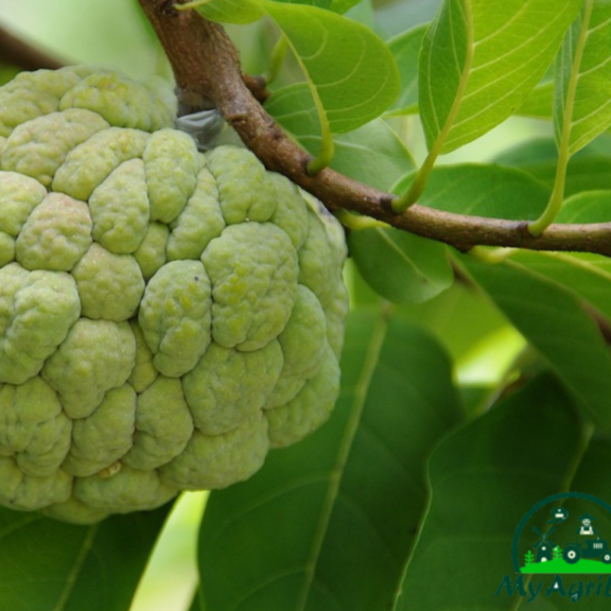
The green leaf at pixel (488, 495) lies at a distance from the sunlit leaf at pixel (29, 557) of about 8.9cm.
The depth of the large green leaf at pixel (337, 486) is 30.3cm.
